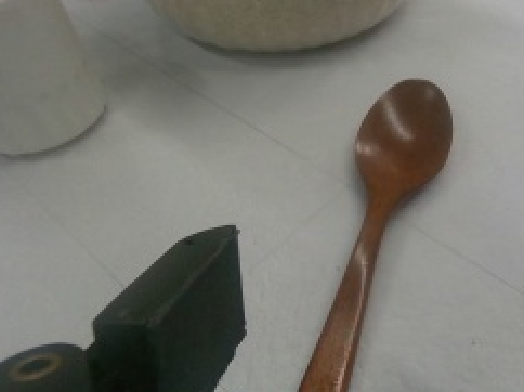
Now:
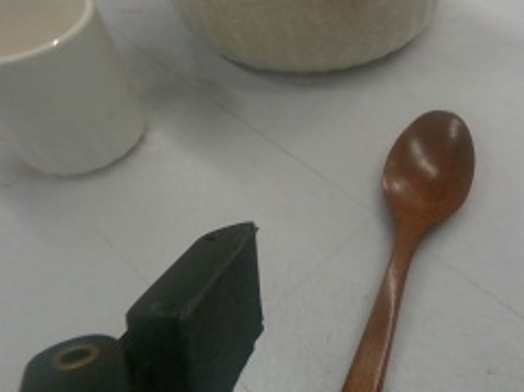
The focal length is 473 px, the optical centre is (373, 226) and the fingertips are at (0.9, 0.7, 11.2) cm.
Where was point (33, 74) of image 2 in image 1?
out of view
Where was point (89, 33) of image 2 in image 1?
out of view
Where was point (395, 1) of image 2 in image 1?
out of view
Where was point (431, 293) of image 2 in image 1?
[408, 263]
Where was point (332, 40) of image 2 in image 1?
[300, 11]
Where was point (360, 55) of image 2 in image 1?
[331, 30]
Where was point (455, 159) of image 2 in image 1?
[432, 125]
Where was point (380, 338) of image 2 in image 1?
[351, 312]
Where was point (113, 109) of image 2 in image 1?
[66, 82]
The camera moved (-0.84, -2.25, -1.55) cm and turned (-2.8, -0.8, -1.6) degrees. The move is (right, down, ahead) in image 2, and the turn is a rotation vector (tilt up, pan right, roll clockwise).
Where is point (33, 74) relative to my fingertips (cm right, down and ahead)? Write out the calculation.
Match in image 1: out of view, so can't triangulate
Depth by eye ≈ 18.5 cm
Right of the camera ≈ -13.5 cm
Down from the camera ≈ -6.0 cm
Offset = (right, down, depth) - fingertips = (-13.5, -6.0, 18.5) - (0.9, 0.7, 11.2) = (-14.4, -6.7, 7.3) cm
Would closing now pinch that exact spot? no
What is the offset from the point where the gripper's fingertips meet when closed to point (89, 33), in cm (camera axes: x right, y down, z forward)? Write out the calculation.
Match in image 1: out of view, so can't triangulate
Depth by eye ≈ 19.7 cm
Right of the camera ≈ -12.0 cm
Down from the camera ≈ -8.1 cm
Offset = (right, down, depth) - fingertips = (-12.0, -8.1, 19.7) - (0.9, 0.7, 11.2) = (-12.9, -8.8, 8.5) cm
Would closing now pinch that exact spot? no
